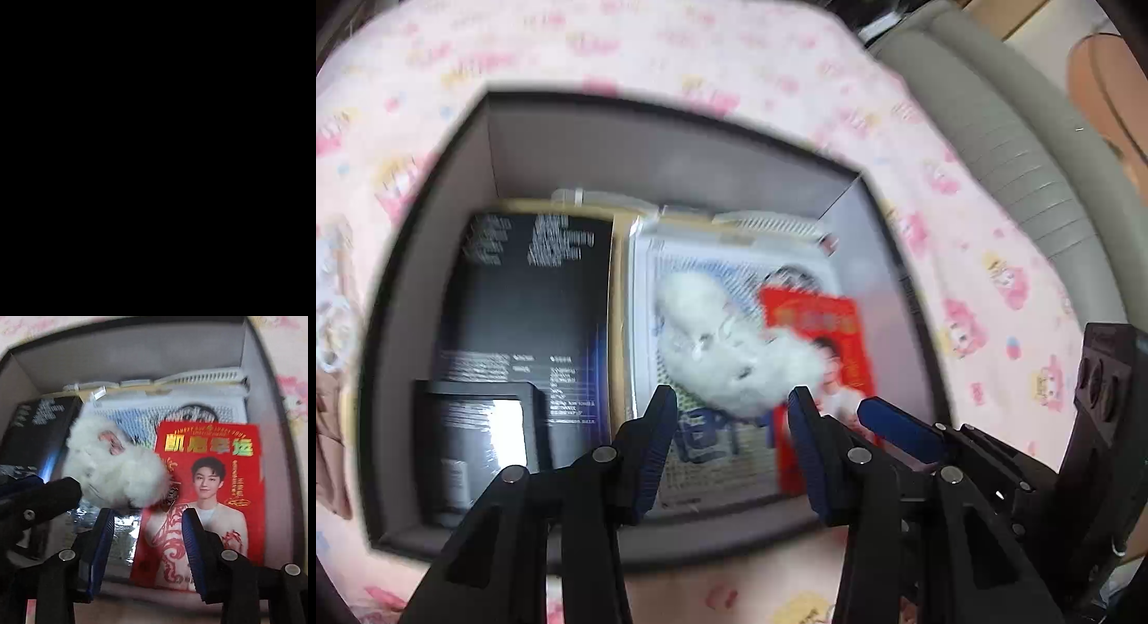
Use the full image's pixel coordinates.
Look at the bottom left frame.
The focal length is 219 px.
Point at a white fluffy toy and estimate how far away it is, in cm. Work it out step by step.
Location: (115, 470)
Opposite edges: (89, 503), (131, 442)
Size in pixels = √((131 - 89)² + (503 - 442)²) = 74 px
Physical size ≈ 5.6 cm
Distance from the camera = focal length × physical size / size in pixels = 219 × 5.6 / 74 = 16.6 cm
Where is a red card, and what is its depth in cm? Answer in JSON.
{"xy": [207, 491], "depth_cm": 16.2}
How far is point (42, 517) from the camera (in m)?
0.096
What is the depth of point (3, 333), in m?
0.483
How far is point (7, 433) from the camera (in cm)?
24.3
